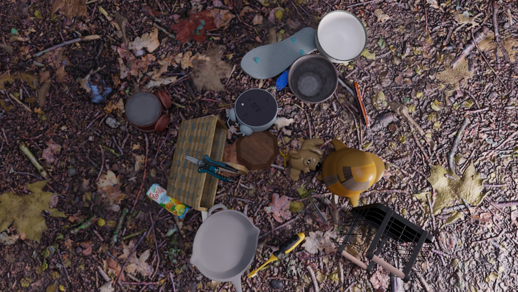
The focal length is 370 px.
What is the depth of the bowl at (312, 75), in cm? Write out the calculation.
Endpoints: (287, 78), (338, 78)
True span ≈ 14.9 cm
Span in the image = 338 - 287 = 51 px
Depth = focal length · true span / span in the image = 370 · 14.9 / 51 = 108.1 cm
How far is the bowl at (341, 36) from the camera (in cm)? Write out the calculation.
Endpoints: (341, 10), (341, 63)
True span ≈ 15.6 cm
Span in the image = 63 - 10 = 53 px
Depth = focal length · true span / span in the image = 370 · 15.6 / 53 = 108.9 cm
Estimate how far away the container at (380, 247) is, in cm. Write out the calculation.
Endpoints: (345, 219), (414, 262)
True span ≈ 21.1 cm
Span in the image = √((414 - 345)² + (262 - 219)²) = 81 px
Depth = focal length · true span / span in the image = 370 · 21.1 / 81 = 96.4 cm
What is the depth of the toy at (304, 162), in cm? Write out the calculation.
Endpoints: (323, 140), (291, 179)
True span ≈ 14.3 cm
Span in the image = √((323 - 291)² + (179 - 140)²) = 50 px
Depth = focal length · true span / span in the image = 370 · 14.3 / 50 = 105.8 cm
